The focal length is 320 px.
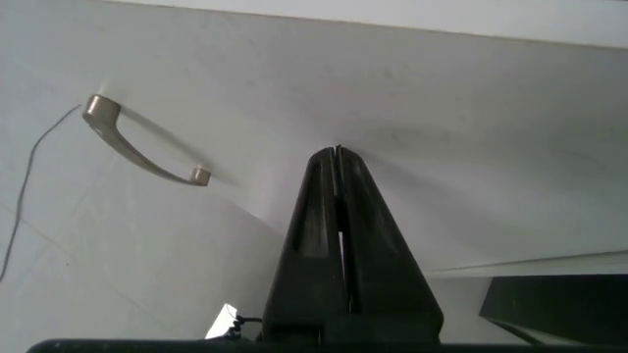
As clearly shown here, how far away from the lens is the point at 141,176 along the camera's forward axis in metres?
0.86

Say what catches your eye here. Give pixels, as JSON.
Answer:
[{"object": "door handle", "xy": [145, 161]}]

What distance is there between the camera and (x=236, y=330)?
0.69 metres
